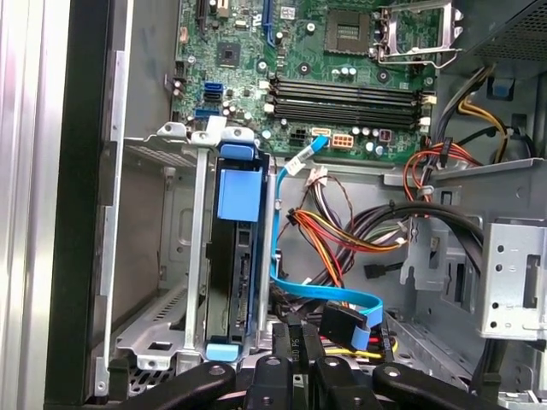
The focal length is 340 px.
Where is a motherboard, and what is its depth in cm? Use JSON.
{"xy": [289, 68], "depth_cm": 31.6}
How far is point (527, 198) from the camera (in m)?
0.20
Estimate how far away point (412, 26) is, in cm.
31.8
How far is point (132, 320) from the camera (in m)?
0.23
